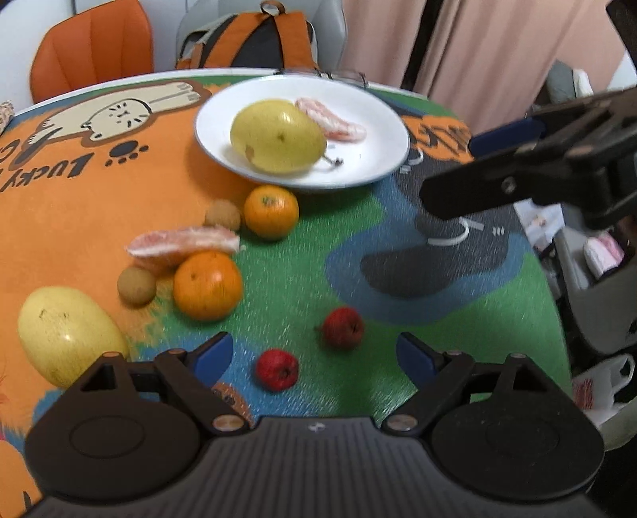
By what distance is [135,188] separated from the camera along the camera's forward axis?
236mm

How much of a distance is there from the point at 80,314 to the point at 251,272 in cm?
12.0

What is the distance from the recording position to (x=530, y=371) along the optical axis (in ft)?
0.235

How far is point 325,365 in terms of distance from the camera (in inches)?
7.00

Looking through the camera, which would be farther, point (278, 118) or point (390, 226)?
point (390, 226)

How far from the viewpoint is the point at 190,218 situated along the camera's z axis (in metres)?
0.225

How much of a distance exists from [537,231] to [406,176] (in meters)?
1.236

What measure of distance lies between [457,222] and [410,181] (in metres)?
0.063

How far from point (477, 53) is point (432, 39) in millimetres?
258

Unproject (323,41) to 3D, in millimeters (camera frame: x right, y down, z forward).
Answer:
(21, -556, 582)

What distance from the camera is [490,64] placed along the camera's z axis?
1133mm

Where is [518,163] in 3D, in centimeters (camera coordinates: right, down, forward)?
(6.6, -3.3, 7.5)

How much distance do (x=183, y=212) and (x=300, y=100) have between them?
18.5cm

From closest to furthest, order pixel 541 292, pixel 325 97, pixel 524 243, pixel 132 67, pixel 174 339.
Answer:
1. pixel 174 339
2. pixel 541 292
3. pixel 524 243
4. pixel 325 97
5. pixel 132 67

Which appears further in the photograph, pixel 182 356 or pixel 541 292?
pixel 541 292

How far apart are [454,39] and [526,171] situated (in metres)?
1.600

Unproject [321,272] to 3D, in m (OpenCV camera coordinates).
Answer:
(0.005, 0.005, 0.214)

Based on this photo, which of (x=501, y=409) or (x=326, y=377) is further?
(x=326, y=377)

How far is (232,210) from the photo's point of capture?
8.15 inches

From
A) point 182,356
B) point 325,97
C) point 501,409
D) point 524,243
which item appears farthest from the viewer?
point 325,97

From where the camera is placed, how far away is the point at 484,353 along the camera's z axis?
0.193 metres

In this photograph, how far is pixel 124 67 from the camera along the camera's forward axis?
67.4 cm

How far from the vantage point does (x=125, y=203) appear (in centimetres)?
22.6
